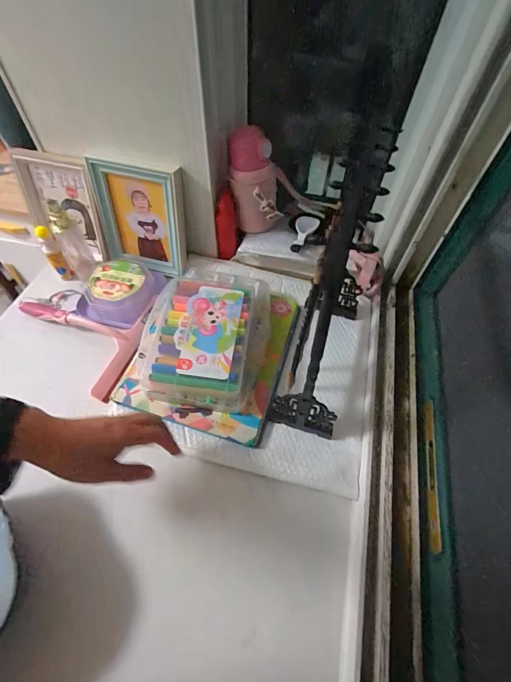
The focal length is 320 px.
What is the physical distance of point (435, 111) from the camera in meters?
0.457

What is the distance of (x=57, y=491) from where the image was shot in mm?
439

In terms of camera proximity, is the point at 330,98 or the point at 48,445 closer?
the point at 48,445

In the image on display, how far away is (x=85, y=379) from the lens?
1.793 feet

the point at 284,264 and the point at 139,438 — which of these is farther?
the point at 284,264

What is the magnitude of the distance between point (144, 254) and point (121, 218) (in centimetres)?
7.8

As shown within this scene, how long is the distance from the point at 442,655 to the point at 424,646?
18 millimetres

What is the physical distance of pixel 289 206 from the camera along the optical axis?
0.597 metres

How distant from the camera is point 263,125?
0.537 meters

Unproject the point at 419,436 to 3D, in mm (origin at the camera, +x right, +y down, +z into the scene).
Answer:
(239, 139, 469)

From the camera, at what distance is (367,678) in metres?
0.330

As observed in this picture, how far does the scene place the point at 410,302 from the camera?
0.618 meters

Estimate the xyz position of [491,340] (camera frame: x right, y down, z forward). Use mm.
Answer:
(319, -1, 435)

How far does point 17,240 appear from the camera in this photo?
130.2 centimetres

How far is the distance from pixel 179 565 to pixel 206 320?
33.7cm

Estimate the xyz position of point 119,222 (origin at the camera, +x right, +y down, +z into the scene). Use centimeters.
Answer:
(-26.5, -23.1, 62.8)

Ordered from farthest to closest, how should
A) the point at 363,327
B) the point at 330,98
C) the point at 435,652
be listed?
the point at 363,327, the point at 330,98, the point at 435,652

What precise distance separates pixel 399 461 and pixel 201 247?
0.517 m

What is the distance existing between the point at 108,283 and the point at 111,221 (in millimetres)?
138

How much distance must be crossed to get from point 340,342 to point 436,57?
423 mm

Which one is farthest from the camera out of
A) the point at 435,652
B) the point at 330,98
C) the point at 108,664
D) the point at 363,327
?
the point at 363,327

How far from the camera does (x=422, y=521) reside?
407 mm

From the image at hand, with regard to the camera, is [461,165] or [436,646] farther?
[461,165]
